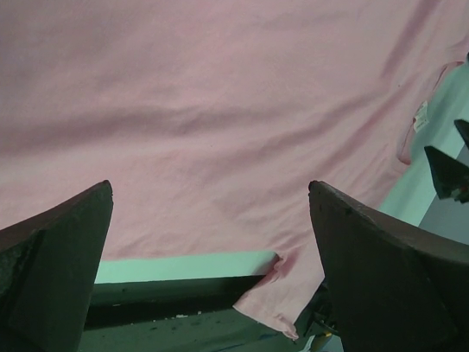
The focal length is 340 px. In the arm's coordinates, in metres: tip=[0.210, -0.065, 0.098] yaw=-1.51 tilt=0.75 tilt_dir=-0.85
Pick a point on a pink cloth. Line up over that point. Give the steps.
Pink cloth: pixel (212, 75)
Where the gripper would land: (126, 129)
Offset right in the picture ≈ 0.069 m
Offset up in the picture ≈ 0.024 m
Picture right, in the arm's axes = (cos(yaw), sin(yaw)) = (cos(-1.51), sin(-1.51)) = (0.061, -0.998)
Picture up, in the arm's axes = (-sin(yaw), cos(yaw)) = (0.998, 0.061)
Move = offset right · picture right + offset up · picture up = 0.069 · (0.061, -0.998) + 0.024 · (0.998, 0.061) = (0.028, -0.067) m
New position = tip + move = (0.210, -0.065) + (0.028, -0.067) = (0.238, -0.132) m
Distance to move = √(0.028² + (-0.067)²) = 0.073 m
Lined up already (within 0.02 m)? 0.073 ≥ 0.02, so no
